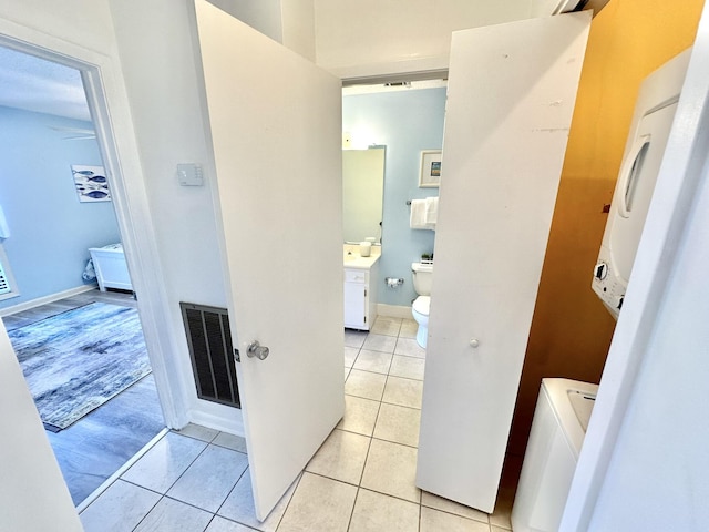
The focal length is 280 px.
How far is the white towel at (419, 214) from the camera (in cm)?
271.3
